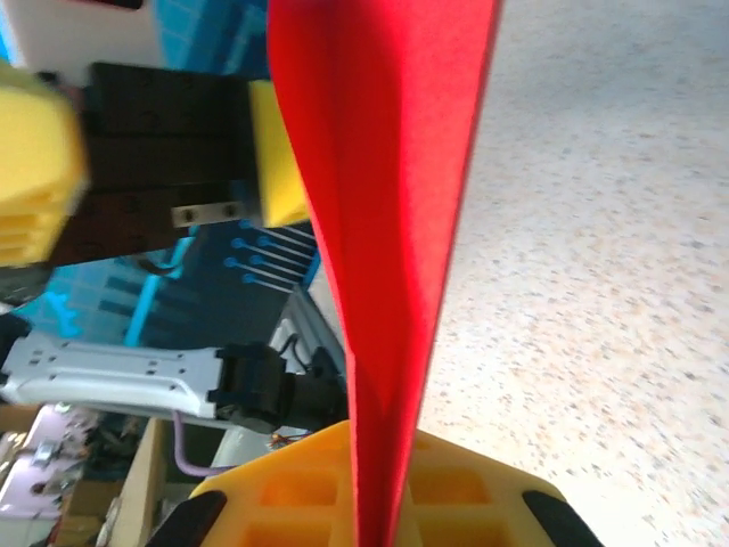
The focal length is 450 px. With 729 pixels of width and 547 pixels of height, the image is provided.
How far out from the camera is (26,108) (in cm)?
8.5

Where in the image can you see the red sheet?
[387, 171]

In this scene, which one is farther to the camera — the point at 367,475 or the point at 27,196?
the point at 27,196

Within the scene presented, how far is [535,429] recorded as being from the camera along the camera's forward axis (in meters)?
0.30

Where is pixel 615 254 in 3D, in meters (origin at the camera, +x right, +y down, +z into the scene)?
(0.165, -0.015, 0.292)

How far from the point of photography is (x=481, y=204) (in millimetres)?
430

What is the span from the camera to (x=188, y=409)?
44.5 centimetres

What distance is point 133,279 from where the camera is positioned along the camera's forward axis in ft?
2.39

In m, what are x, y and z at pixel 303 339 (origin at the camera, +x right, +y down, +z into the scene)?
(-0.100, 0.097, 0.713)

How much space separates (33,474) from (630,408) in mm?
6455

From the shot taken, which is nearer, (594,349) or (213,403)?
(594,349)

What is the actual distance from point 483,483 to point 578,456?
250 millimetres

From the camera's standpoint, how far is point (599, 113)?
34.0 centimetres

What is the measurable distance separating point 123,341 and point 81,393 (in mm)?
363

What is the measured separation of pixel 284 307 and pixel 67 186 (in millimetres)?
755

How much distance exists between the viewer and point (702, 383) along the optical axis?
0.750 ft

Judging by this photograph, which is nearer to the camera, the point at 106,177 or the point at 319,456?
the point at 319,456

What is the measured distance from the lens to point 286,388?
0.51m
